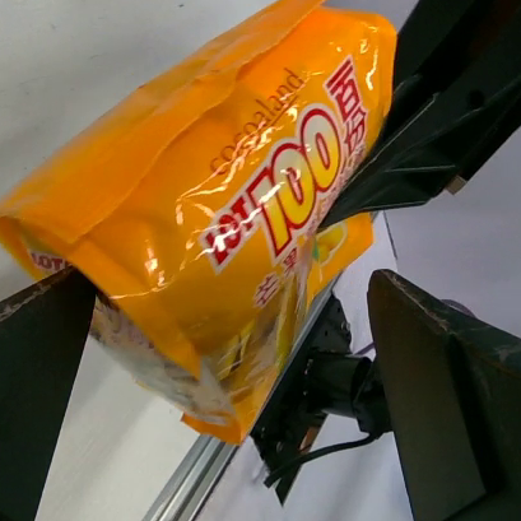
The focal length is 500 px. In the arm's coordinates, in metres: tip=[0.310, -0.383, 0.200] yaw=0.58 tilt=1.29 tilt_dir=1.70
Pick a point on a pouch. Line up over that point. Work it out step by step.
Pouch: at (231, 218)
Where the gripper would land: (228, 278)
Offset right in the image ≈ -0.017 m
Offset up in the image ≈ 0.015 m
Image right, in the arm's axes = (cos(yaw), sin(yaw)) = (cos(0.58), sin(0.58)) = (0.836, 0.548)
Image up, in the arm's axes = (-sin(yaw), cos(yaw)) = (-0.548, 0.836)
Move = offset right × image right + offset up × image up = -0.017 × (0.836, 0.548) + 0.015 × (-0.548, 0.836) = (-0.022, 0.003) m
New position = tip + move = (0.310, -0.383) + (-0.022, 0.003) = (0.288, -0.380) m
Distance to move = √((-0.022)² + 0.003²) = 0.022 m
Lined up to begin with (within 0.02 m)? 0.022 ≥ 0.02, so no
